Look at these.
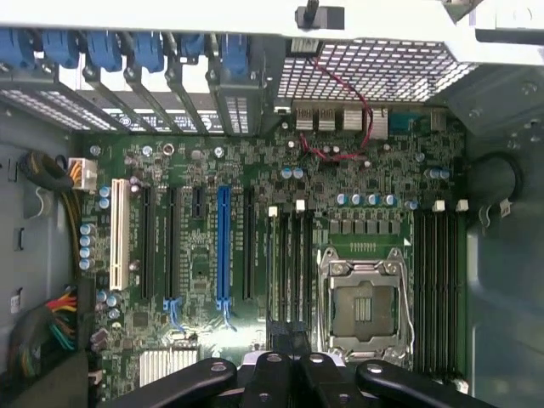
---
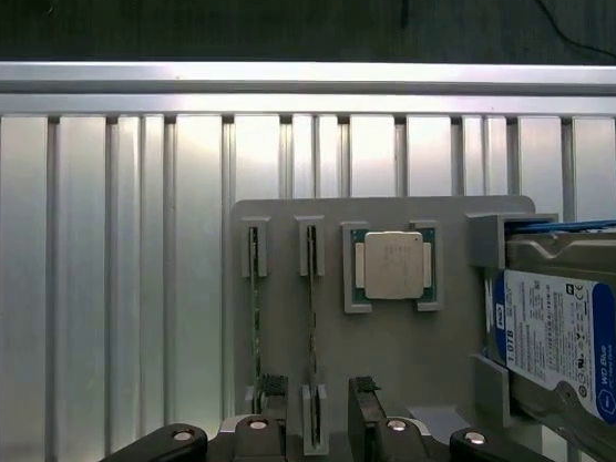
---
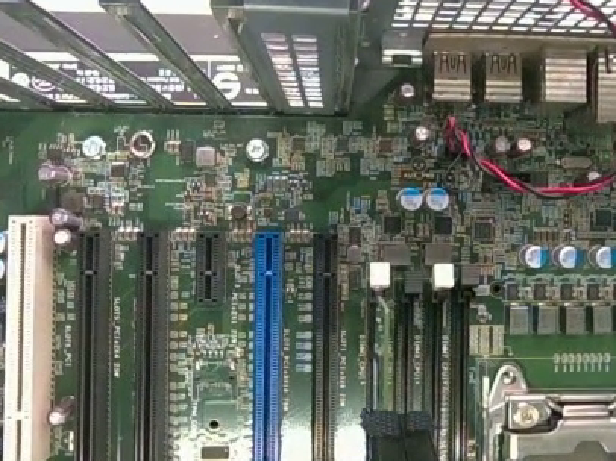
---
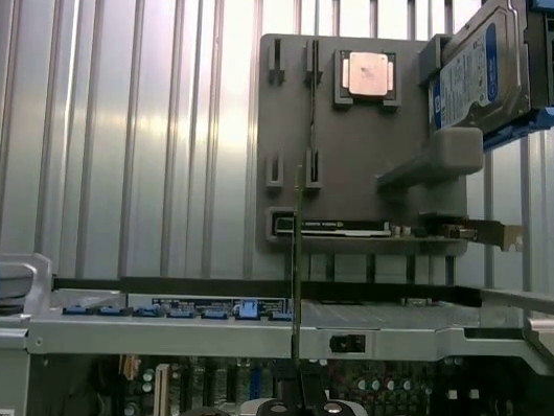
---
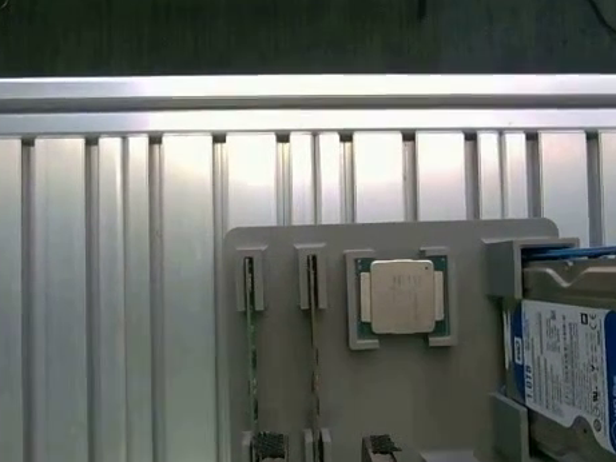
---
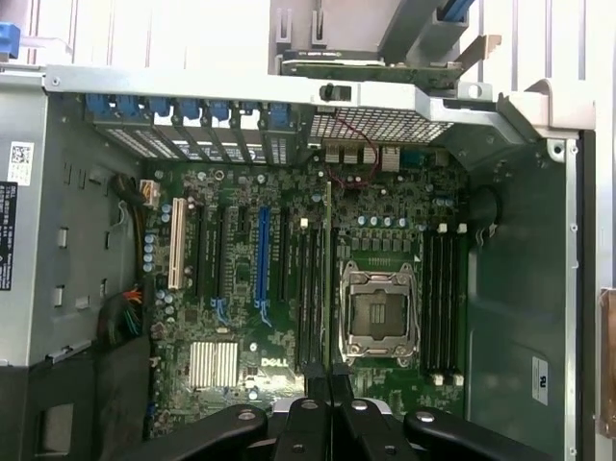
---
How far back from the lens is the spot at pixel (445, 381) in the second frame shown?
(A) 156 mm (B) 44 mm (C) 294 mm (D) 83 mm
C
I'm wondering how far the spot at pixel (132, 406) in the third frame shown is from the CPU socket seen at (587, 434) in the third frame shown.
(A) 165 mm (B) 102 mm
A
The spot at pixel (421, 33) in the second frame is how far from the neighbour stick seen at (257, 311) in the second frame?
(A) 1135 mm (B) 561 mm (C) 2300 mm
A
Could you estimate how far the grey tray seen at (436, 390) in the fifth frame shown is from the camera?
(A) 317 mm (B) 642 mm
A
